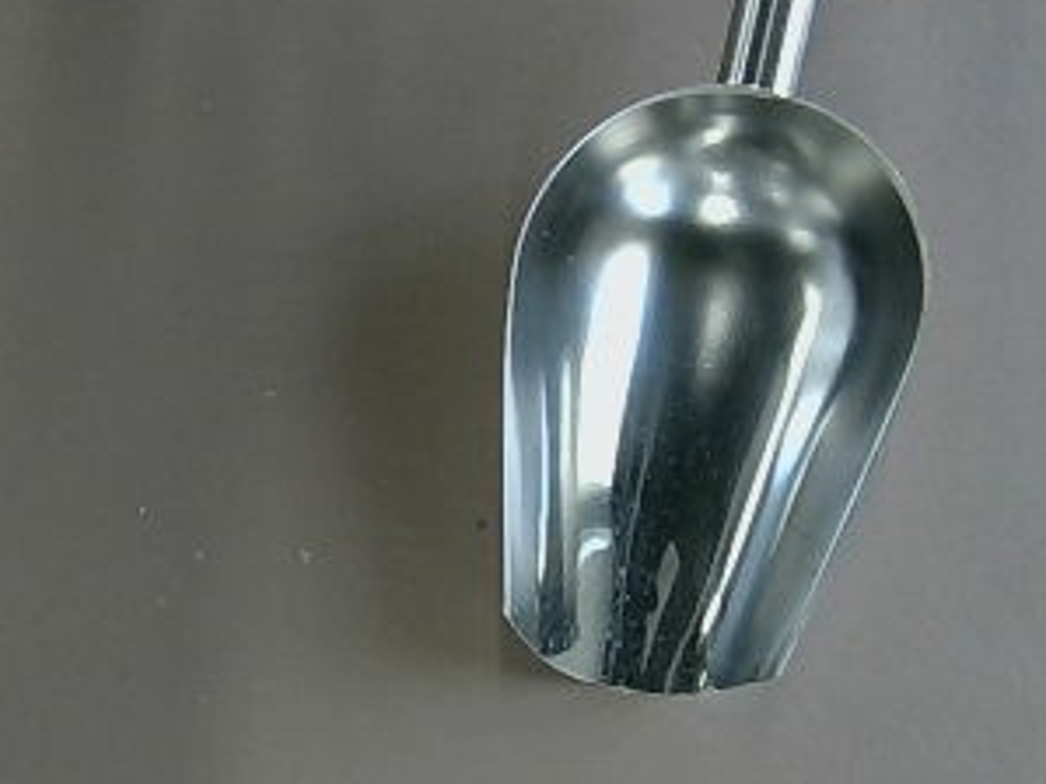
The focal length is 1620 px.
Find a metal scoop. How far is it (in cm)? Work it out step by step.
Location: (715, 278)
Edge pixels: (575, 148), (915, 233)
Span in the image = √((915 - 575)² + (233 - 148)²) = 350 px
Physical span ≈ 8.0 cm
Depth = focal length × physical span / span in the image = 1620 × 8.0 / 350 = 37.0 cm
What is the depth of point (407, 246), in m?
0.418
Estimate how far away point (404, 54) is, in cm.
42.1
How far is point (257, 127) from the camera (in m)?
0.420
